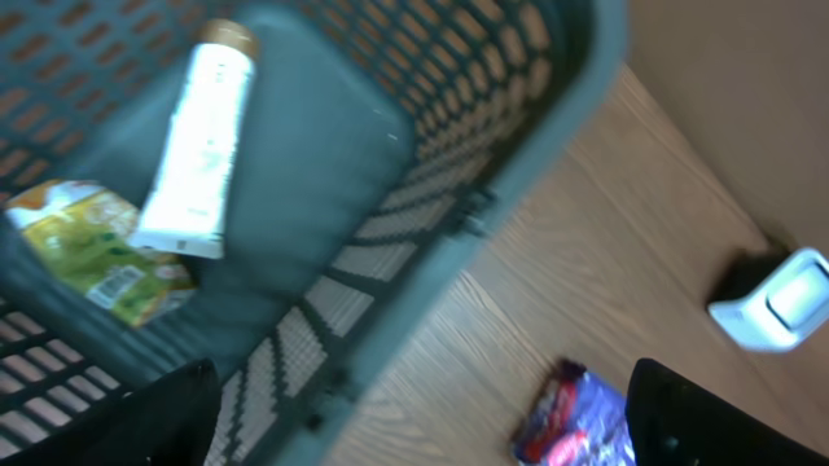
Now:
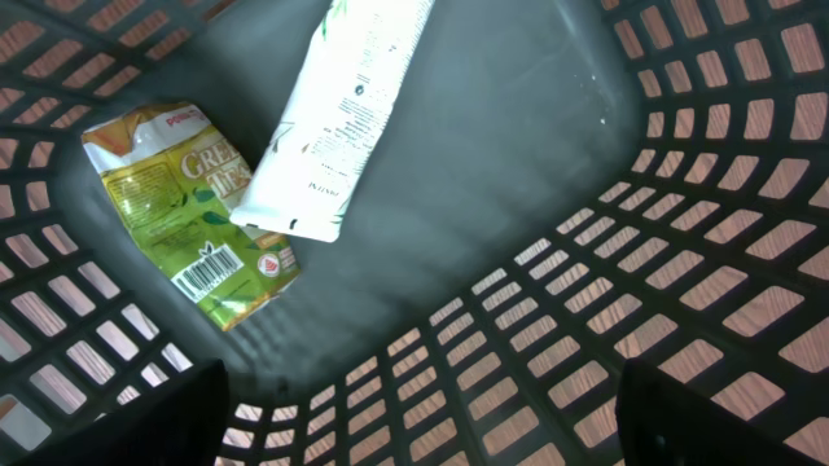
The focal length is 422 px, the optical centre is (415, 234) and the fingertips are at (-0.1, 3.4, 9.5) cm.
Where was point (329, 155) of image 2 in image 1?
[196, 186]
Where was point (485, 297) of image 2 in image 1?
[343, 265]
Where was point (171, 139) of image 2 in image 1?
[76, 196]
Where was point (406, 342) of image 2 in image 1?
[289, 319]
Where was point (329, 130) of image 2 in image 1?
[194, 170]
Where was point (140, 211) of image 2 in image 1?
[57, 250]
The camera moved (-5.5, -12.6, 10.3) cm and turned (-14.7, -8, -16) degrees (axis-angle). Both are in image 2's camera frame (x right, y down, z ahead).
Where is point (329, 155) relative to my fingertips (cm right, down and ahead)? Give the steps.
In image 1: (196, 186)
Lens distortion: small
Corrected for the turn = (196, 186) rotated by (14.7, 8, 16) degrees = (288, 25)
Shift in y = 25 − 155 = -130 px
Pixels from centre = 25 − 234 = -209 px
Depth = (focal length × move down − pixels from centre × move ahead) ÷ shift = (422 × (-12.6) − (-209) × 10.3) ÷ (-130) = (-5317.2 − (-2152.7)) ÷ (-130) = -3164.5 ÷ (-130) = 24.3 cm
Right of the camera = (x − centre x) × depth ÷ focal length = (329 − 415) × 24.3 ÷ 422 = -5.0 cm
Down from the camera = (y − centre y) × depth ÷ focal length = (155 − 234) × 24.3 ÷ 422 = -4.5 cm
Offset = (right, down, depth) − fingertips = (-5.0, -4.5, 24.3) − (-0.1, 3.4, 9.5) = (-4.9, -7.9, 14.8) cm
Would the fingertips close on that exact spot? no
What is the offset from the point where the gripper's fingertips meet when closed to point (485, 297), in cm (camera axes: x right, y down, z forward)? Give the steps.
In image 1: (343, 265)
Lens distortion: small
Corrected for the turn = (343, 265) rotated by (14.7, 8, 16) degrees = (411, 144)
Shift in y = 144 − 297 = -153 px
Pixels from centre = 144 − 234 = -90 px
Depth = (focal length × move down − pixels from centre × move ahead) ÷ shift = (422 × (-12.6) − (-90) × 10.3) ÷ (-153) = (-5317.2 − (-927)) ÷ (-153) = -4390.2 ÷ (-153) = 28.7 cm
Right of the camera = (x − centre x) × depth ÷ focal length = (485 − 415) × 28.7 ÷ 422 = 4.8 cm
Down from the camera = (y − centre y) × depth ÷ focal length = (297 − 234) × 28.7 ÷ 422 = 4.3 cm
Offset = (right, down, depth) − fingertips = (4.8, 4.3, 28.7) − (-0.1, 3.4, 9.5) = (4.9, 0.9, 19.2) cm
Would the fingertips close on that exact spot? no
